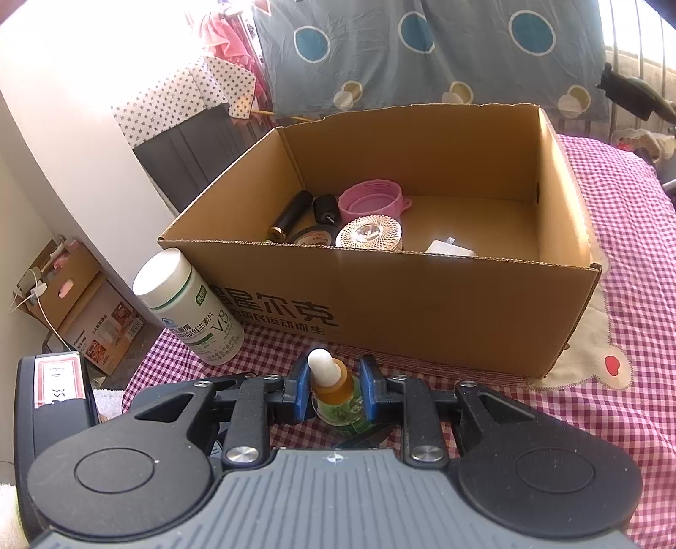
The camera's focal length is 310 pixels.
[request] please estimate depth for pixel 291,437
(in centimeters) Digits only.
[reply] 20.0
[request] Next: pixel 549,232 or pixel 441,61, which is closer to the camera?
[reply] pixel 549,232
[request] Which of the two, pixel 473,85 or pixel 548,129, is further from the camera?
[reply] pixel 473,85
